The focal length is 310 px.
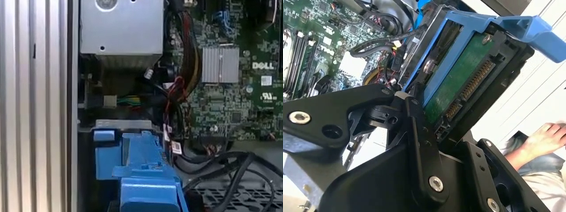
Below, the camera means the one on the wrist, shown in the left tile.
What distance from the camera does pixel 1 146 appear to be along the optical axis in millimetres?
380

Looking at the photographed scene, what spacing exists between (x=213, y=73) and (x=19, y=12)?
25.2 cm

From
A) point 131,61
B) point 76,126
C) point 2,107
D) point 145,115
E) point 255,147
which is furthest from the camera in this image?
point 255,147

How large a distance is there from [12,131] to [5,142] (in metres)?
0.017

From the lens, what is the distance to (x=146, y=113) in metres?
0.332

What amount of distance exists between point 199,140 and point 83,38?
0.699 ft

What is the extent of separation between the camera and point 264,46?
0.391m

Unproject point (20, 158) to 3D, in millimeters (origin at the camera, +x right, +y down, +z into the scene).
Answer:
(-154, 67, 383)

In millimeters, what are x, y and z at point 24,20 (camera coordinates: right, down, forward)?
(-147, -107, 382)

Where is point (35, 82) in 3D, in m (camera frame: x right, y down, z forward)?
(-0.134, -0.030, 0.384)

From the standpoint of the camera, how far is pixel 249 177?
1.336ft

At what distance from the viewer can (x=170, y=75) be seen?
1.162ft

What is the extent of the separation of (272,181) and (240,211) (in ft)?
0.367

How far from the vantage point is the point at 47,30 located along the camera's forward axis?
0.386m

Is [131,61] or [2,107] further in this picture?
[2,107]

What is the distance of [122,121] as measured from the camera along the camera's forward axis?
9.74 inches

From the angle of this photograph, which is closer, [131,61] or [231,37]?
[131,61]

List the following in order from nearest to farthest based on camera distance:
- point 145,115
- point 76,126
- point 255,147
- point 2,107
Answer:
point 76,126, point 145,115, point 2,107, point 255,147

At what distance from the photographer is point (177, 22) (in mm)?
322

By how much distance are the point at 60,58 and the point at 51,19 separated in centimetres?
5.1

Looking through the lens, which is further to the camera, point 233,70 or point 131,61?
point 233,70

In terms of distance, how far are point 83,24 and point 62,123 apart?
18.6 centimetres

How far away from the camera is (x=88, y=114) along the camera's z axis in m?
0.265
